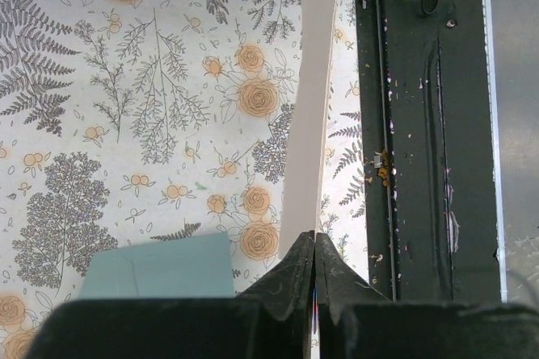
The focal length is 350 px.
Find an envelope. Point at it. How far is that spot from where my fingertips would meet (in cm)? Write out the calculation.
Where the fingertips would meet: at (314, 241), depth ≈ 14.9 cm
Envelope: at (169, 269), depth ≈ 33.3 cm
Ahead = object depth − fingertip depth = 33.3 − 14.9 = 18.4 cm
Right of the fingertips ≈ -14.3 cm
Down from the fingertips ≈ 5.1 cm
Total distance = √(ahead² + right² + down²) = √(18.4² + (-14.3)² + 5.1²) = 23.9 cm
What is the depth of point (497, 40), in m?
0.397
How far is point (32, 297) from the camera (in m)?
0.323
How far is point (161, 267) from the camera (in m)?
0.333
